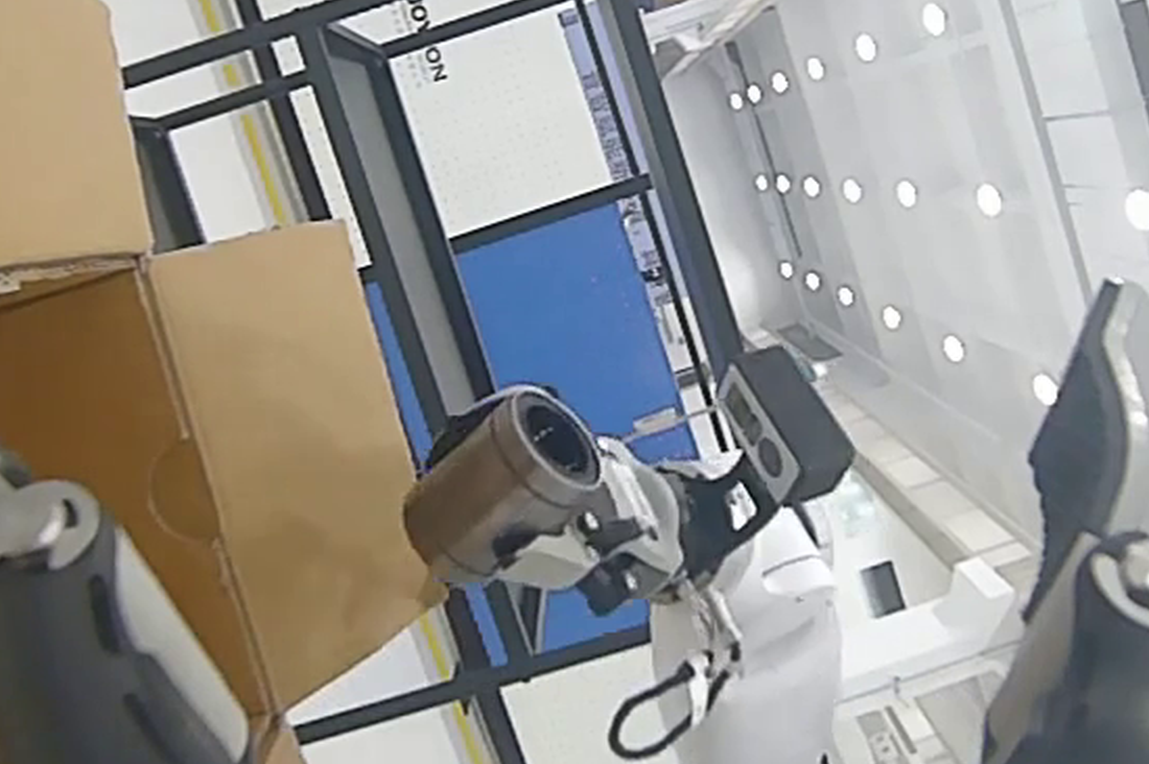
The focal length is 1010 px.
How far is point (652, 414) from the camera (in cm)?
329.9
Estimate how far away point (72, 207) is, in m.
0.386
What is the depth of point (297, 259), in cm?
53.6
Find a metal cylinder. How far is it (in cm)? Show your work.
Location: (523, 472)
Opposite edges: (414, 548), (581, 422)
Apparent size = sqrt((581 - 414)**2 + (548 - 422)**2) = 209 px
Real size ~ 8.8 cm
Distance = focal length * real size / apparent size = 1010 * 8.8 / 209 = 42.5 cm
